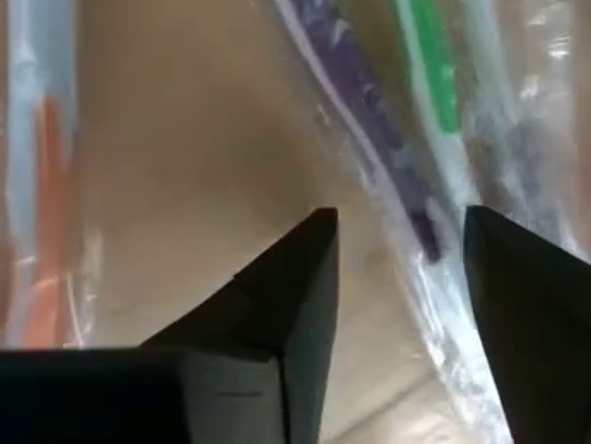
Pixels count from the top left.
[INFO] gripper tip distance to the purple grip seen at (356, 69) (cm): 3.5
